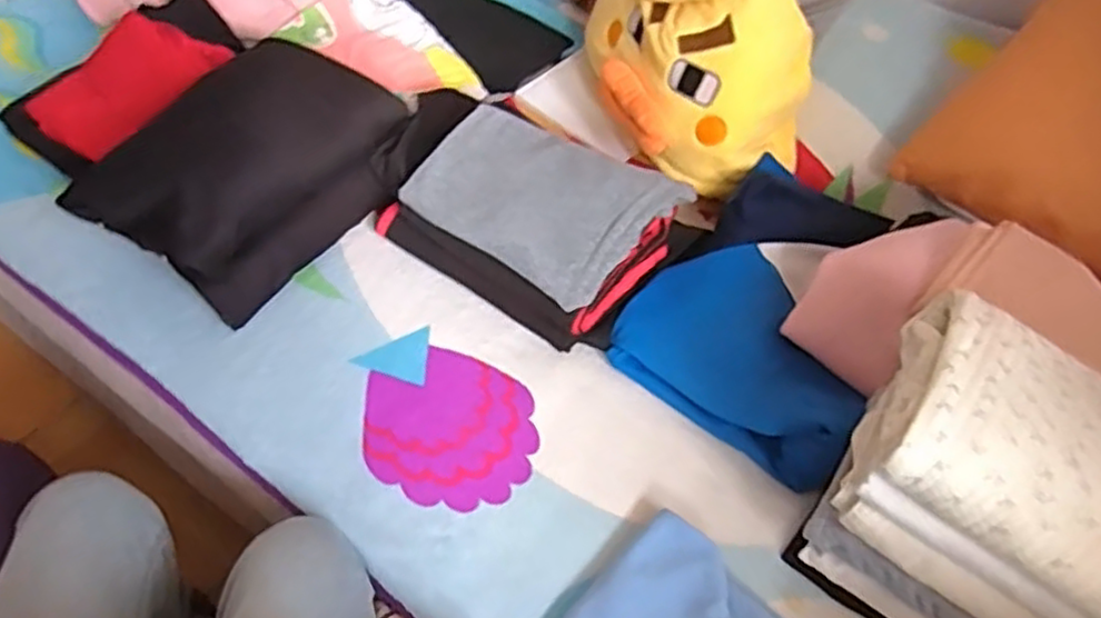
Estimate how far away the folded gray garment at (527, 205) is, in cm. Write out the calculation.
Edges: (443, 138), (637, 283)
Actual span ~ 24.1 cm
Span in the image = sqrt((637 - 443)**2 + (283 - 138)**2) = 242 px
Focal length ~ 750 px
Depth = focal length * actual span / span in the image = 750 * 24.1 / 242 = 74.7 cm
